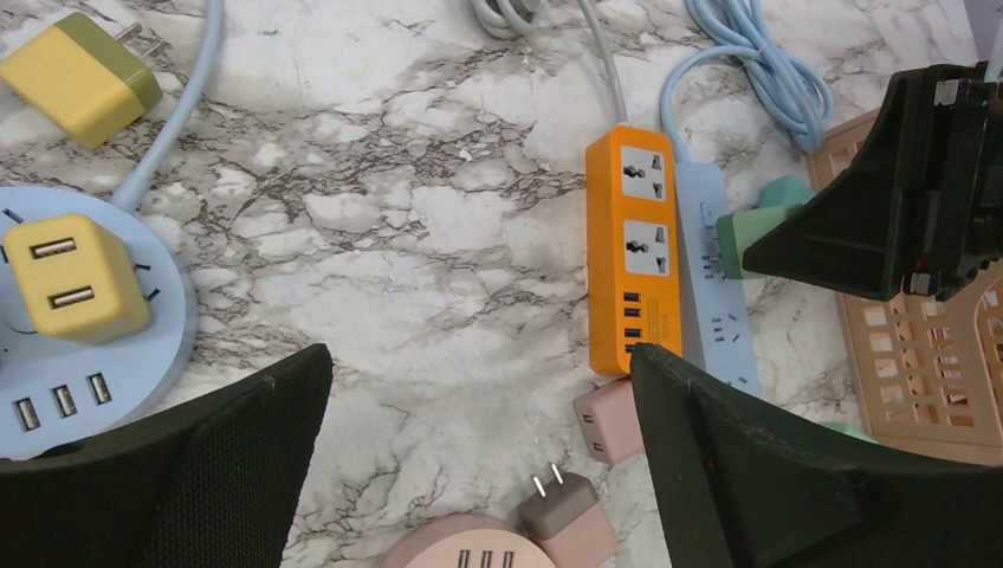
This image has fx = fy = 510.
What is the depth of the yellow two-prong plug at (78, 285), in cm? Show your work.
Physical size ≈ 4.8 cm
Endpoints: (53, 218), (101, 342)
Apparent size = √((101 − 53)² + (342 − 218)²) = 133 px
Distance = focal length × physical size / apparent size = 510 × 4.8 / 133 = 18.4 cm
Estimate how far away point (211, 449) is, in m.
0.09
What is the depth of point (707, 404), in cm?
9.7
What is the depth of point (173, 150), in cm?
25.8
